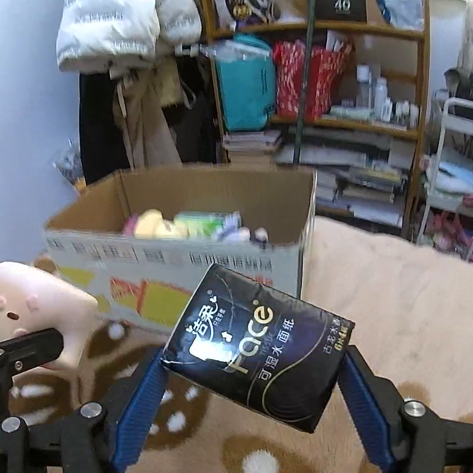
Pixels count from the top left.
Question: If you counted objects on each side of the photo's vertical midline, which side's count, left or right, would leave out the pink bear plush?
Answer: Right.

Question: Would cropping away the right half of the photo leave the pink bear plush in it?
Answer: Yes.

